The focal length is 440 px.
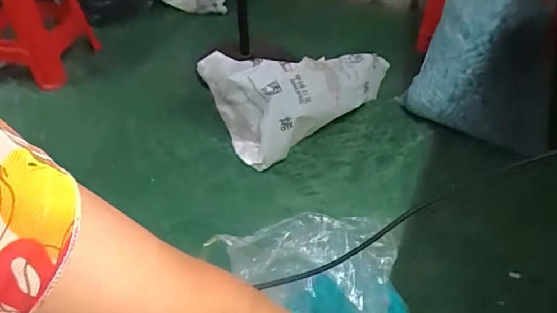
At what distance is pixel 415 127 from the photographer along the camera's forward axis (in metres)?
1.671

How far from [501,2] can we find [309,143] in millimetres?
766

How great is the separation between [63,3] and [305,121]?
1676 millimetres

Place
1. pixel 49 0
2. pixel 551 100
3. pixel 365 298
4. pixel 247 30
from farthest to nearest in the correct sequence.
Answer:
pixel 247 30
pixel 49 0
pixel 551 100
pixel 365 298

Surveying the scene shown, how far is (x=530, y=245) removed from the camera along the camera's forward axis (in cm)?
107.2

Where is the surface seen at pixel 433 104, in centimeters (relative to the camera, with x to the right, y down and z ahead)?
(53.8, -18.3, 152.9)

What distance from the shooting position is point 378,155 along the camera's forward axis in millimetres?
1594

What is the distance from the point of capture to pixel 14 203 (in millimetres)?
179

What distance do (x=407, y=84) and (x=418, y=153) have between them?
0.918 feet

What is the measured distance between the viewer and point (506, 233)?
3.522 ft

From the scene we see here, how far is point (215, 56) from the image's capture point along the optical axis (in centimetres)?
150.8

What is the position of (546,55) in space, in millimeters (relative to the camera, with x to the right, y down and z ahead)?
(816, -309, 1338)

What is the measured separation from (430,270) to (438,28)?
0.729m

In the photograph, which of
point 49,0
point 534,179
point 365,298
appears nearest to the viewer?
point 365,298

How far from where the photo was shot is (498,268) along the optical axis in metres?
1.098

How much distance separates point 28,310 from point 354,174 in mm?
1259

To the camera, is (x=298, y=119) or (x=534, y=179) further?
(x=298, y=119)

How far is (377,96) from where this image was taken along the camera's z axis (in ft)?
5.513

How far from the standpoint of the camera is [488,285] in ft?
3.627

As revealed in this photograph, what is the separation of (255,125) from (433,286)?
762mm

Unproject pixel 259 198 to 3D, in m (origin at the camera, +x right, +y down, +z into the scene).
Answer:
(-0.065, 0.144, 1.512)

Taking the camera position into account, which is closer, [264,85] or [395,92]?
[264,85]
